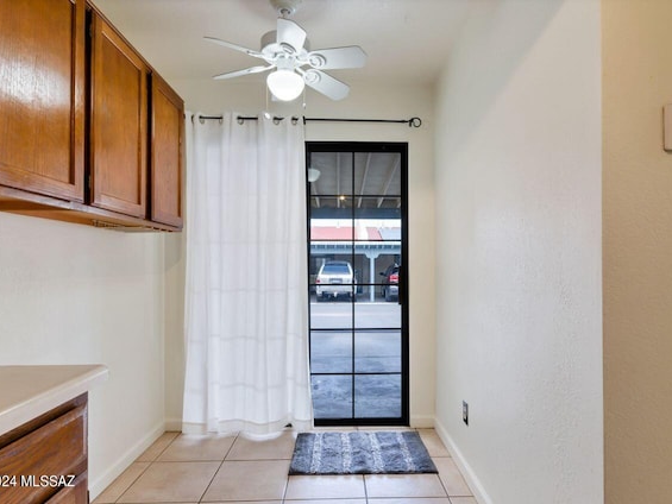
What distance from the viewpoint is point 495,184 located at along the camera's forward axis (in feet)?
5.84

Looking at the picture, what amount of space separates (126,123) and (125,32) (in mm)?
879

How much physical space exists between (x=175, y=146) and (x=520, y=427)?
8.03ft

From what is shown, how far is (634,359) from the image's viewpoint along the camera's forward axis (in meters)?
1.01

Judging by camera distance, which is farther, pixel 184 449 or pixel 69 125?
pixel 184 449

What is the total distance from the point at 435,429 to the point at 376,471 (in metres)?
0.75

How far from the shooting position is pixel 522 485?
58.6 inches

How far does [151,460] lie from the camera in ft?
8.16

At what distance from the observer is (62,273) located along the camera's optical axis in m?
1.91

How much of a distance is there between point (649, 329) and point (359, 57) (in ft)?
5.59

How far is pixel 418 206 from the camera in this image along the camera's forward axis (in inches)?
115

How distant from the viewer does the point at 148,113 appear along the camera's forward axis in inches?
83.4

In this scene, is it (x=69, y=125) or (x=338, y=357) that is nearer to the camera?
(x=69, y=125)

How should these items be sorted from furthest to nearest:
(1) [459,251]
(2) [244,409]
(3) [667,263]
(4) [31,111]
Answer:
1. (2) [244,409]
2. (1) [459,251]
3. (4) [31,111]
4. (3) [667,263]

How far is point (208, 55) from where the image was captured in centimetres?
259

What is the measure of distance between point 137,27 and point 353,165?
164 cm

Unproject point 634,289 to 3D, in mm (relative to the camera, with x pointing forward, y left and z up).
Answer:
(1014, -836, -105)

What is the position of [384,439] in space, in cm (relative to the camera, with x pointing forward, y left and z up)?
(266, -35, -133)

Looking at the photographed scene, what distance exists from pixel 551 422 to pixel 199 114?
9.28 ft

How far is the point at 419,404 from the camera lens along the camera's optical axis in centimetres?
289

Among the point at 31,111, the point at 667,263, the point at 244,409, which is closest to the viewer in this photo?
the point at 667,263

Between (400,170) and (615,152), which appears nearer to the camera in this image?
(615,152)

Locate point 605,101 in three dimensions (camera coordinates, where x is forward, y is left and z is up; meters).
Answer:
(1.03, -0.76, 0.42)
